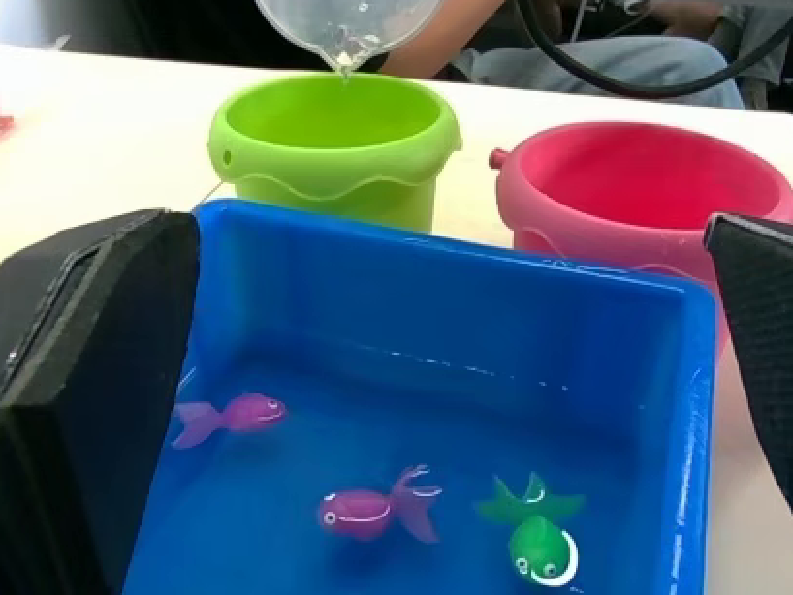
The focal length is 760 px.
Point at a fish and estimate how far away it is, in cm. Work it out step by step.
Position in the image: (359, 514)
Endpoints: (323, 500), (431, 504)
Span in pixels = √((431 − 323)² + (504 − 500)²) = 108 px
Physical span ≈ 3.6 cm
Depth = focal length × physical span / span in pixels = 760 × 3.6 / 108 = 25.3 cm
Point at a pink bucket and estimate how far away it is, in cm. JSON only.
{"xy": [627, 194], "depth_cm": 35.1}
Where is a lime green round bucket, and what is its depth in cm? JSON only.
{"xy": [371, 169], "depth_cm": 31.3}
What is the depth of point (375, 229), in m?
0.284
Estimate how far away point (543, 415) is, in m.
0.281
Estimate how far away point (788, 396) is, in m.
0.080
